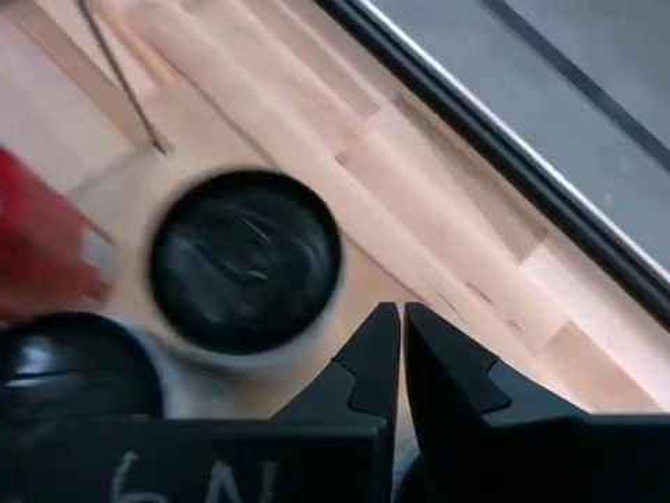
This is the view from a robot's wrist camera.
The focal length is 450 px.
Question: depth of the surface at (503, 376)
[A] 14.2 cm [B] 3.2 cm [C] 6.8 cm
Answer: [C] 6.8 cm

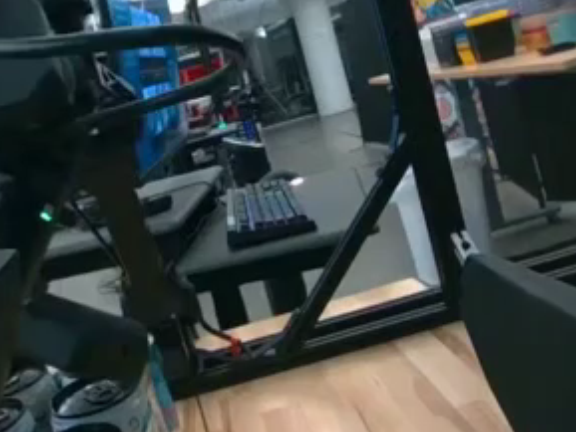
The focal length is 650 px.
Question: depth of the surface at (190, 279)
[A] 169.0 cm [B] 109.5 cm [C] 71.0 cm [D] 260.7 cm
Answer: [B] 109.5 cm

